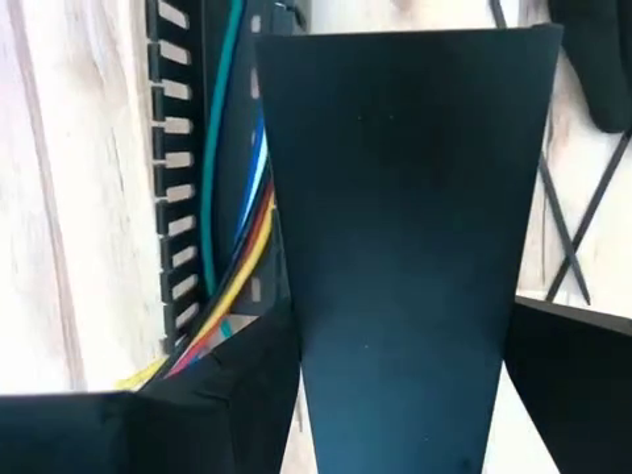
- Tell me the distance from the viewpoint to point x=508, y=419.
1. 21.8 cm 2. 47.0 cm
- 1. 21.8 cm
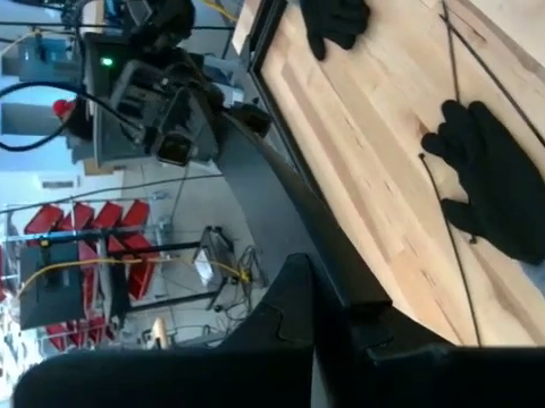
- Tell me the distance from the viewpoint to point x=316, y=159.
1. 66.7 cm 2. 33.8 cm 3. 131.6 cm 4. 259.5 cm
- 1. 66.7 cm
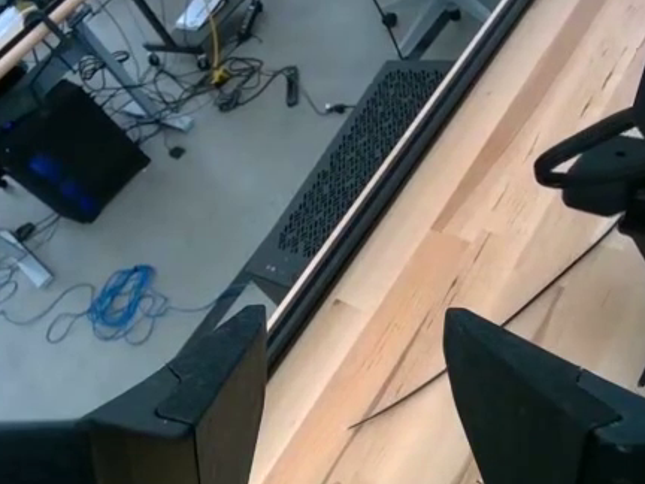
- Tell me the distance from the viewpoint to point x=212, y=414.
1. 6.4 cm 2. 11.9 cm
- 1. 6.4 cm
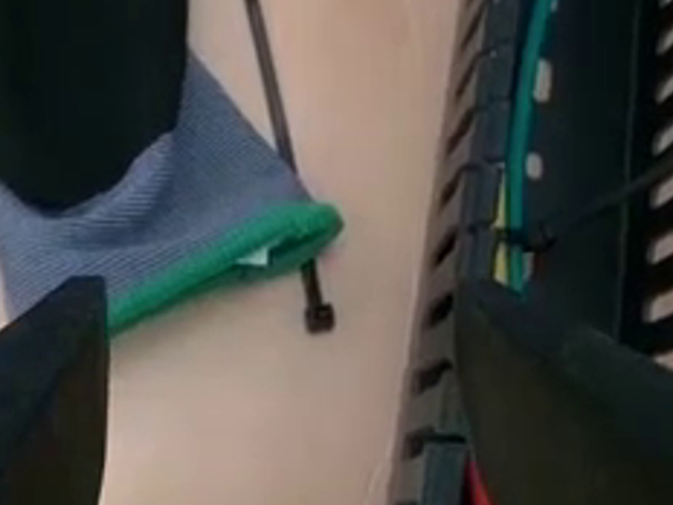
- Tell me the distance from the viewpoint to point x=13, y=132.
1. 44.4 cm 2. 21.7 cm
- 2. 21.7 cm
